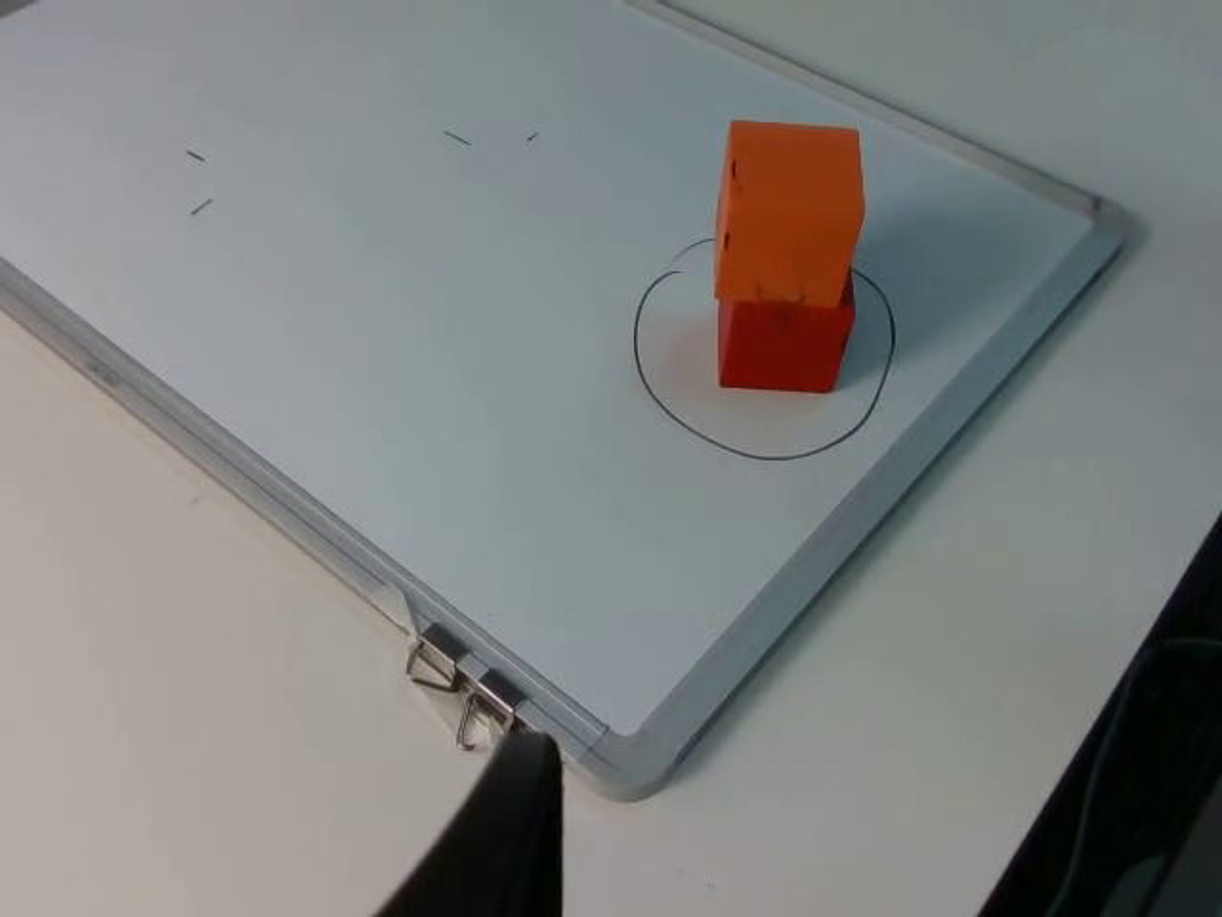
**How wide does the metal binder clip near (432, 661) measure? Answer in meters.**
0.018

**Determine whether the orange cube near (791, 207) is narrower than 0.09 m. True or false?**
true

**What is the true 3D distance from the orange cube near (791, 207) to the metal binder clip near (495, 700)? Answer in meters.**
0.209

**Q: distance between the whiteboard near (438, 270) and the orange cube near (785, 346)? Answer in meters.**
0.175

